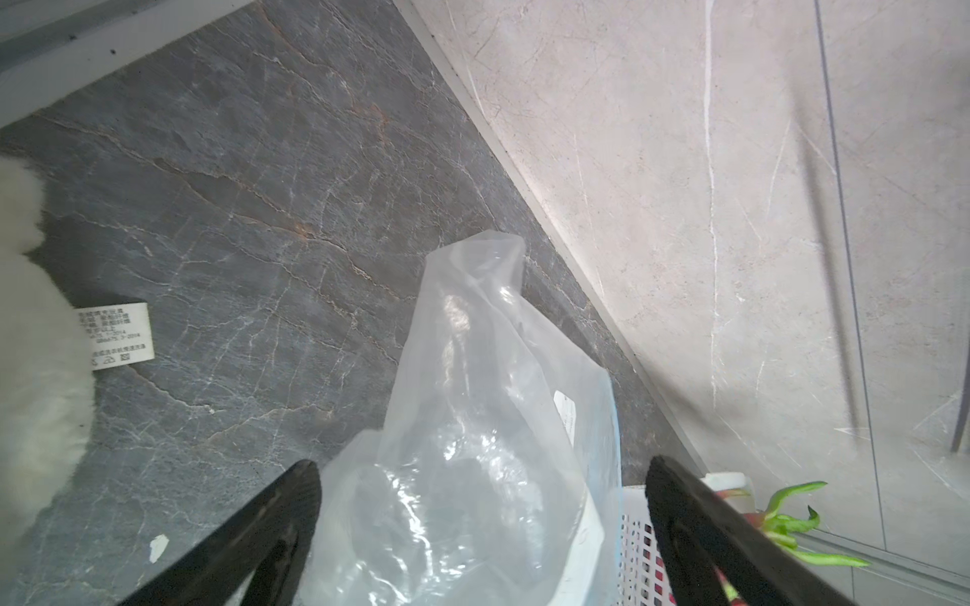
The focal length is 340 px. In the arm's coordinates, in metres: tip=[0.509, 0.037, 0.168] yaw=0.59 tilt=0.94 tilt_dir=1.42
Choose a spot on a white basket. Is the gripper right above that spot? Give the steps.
White basket: pixel (644, 586)
Spot straight below the gripper: (313, 413)
Gap right in the image ≈ 0.296 m
Gap up in the image ≈ -0.178 m
Image right, in the arm's axes = (cos(yaw), sin(yaw)) = (cos(0.59), sin(0.59)) = (0.831, 0.556)
Image up, in the arm's axes = (-sin(yaw), cos(yaw)) = (-0.556, 0.831)
Move = gap right × image right + gap up × image up = 0.296 × (0.831, 0.556) + (-0.178) × (-0.556, 0.831) = (0.345, 0.017) m
Target = tip + move = (0.509, 0.037) + (0.345, 0.017) = (0.854, 0.054) m
Distance to move = √(0.345² + 0.017²) = 0.345 m
Lined up (within 0.02 m)? 0.345 ≥ 0.02, so no
